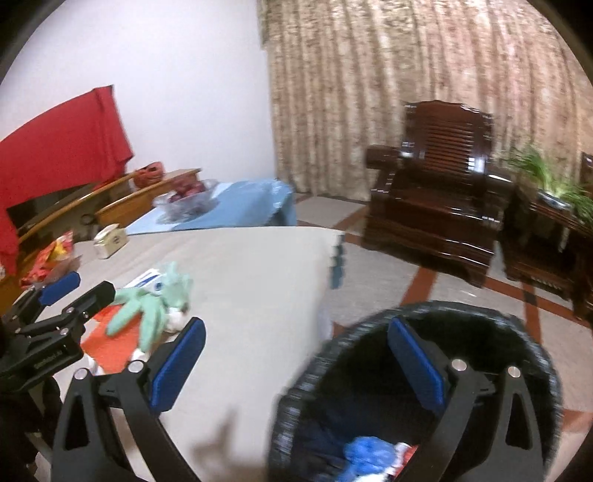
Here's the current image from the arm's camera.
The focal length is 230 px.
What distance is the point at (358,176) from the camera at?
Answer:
207.6 centimetres.
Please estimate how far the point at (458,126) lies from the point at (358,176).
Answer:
110.4 centimetres.
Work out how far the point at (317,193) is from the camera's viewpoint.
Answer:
244.1 centimetres.
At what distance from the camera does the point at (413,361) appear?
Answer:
7.8 centimetres.
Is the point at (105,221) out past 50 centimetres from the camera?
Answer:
Yes.
